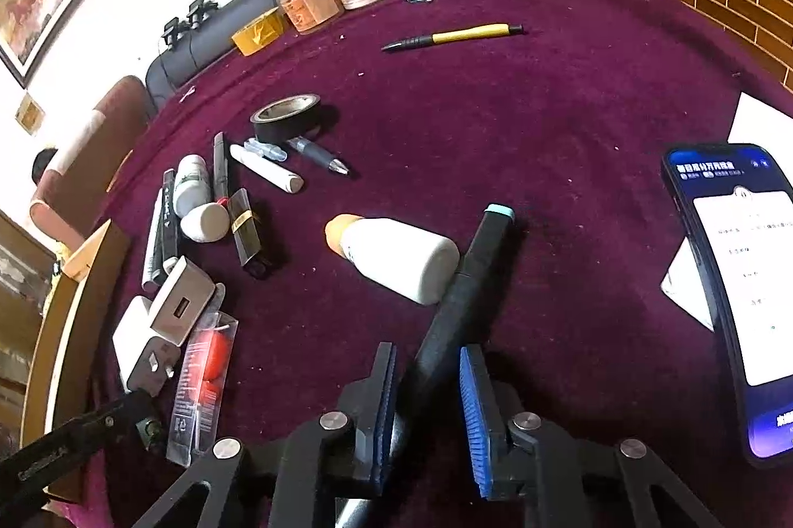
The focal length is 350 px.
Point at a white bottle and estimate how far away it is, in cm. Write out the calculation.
Location: (396, 259)
Edge pixels: (374, 282), (403, 223)
Span in the image = √((403 - 374)² + (282 - 223)²) = 66 px
Actual span ≈ 2.7 cm
Depth = focal length × actual span / span in the image = 350 × 2.7 / 66 = 14.3 cm
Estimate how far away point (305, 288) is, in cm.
17.1
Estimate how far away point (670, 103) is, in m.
0.154
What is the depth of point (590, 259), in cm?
13.0
